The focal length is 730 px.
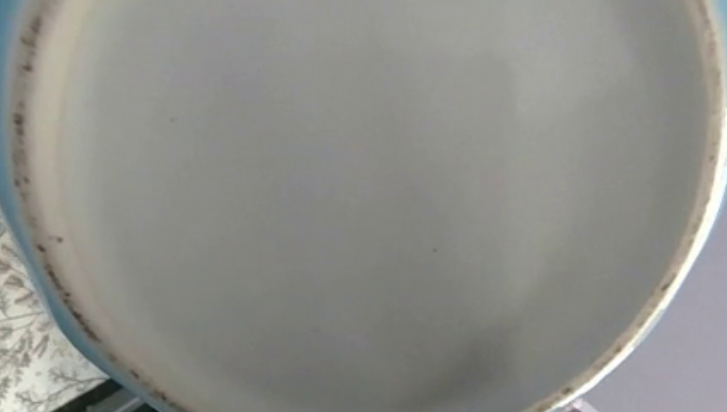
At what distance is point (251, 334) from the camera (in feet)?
0.275

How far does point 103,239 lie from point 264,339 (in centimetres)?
2.1

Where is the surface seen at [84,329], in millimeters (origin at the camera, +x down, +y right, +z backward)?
(14, -31, -82)

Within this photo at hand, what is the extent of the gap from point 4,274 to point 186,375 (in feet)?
1.371

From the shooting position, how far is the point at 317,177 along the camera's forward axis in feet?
0.250

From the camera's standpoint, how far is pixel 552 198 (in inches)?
3.10

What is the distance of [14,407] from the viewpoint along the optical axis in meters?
0.471

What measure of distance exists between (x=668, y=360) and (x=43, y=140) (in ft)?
2.680

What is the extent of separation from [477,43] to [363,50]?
0.036ft

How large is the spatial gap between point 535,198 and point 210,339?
0.040 m

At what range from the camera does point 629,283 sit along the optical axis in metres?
0.083

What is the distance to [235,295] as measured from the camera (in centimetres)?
8.2

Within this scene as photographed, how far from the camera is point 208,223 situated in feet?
0.259

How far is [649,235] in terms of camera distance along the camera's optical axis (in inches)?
3.22

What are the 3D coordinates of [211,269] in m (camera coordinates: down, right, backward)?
(0.007, -0.017, -0.081)

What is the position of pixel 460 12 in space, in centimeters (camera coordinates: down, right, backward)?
(-1.8, 0.9, -7.1)

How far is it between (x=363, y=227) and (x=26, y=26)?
3.8 centimetres

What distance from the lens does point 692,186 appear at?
3.20 inches
